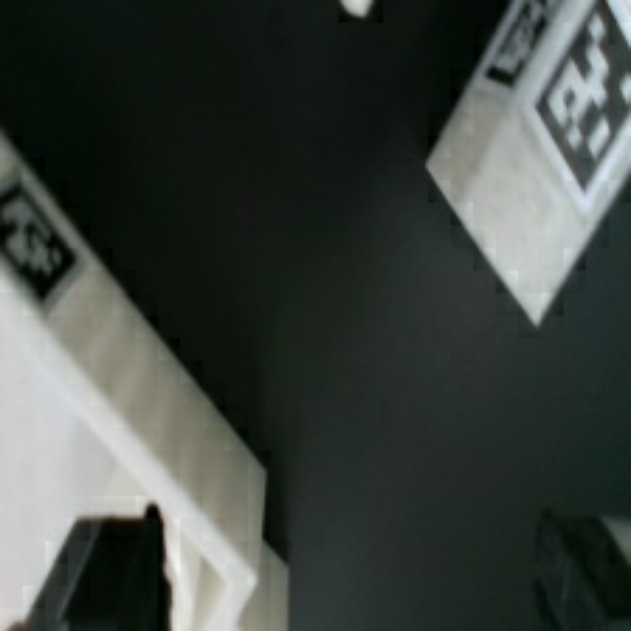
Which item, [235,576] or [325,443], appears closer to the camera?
[235,576]

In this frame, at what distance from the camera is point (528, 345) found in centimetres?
15.3

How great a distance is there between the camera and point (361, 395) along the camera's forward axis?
0.155m

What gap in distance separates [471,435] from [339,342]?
0.052 m

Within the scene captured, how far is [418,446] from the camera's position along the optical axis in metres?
0.160

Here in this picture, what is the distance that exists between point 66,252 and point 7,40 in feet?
0.124

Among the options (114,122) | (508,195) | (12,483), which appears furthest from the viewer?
(12,483)

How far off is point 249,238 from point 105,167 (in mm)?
44

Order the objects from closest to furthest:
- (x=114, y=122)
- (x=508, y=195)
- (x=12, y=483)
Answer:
(x=508, y=195), (x=114, y=122), (x=12, y=483)

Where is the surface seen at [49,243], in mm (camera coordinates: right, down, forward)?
(-76, -11, 126)

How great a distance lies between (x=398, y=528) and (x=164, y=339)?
0.092 m

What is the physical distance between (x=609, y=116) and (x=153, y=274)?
130 millimetres

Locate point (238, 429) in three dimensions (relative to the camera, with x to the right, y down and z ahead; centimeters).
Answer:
(-2.9, 2.3, 15.5)

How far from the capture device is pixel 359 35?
13.1 cm

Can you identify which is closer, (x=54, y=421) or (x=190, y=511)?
(x=190, y=511)

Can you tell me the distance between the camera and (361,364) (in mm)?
152

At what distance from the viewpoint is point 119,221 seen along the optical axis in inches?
5.47

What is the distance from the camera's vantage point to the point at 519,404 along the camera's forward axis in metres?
0.158

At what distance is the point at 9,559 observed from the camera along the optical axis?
0.162 metres

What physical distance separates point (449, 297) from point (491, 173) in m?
0.041

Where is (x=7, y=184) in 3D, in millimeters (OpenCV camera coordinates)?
(-87, -20, 123)

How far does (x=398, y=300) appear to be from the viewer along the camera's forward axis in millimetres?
148
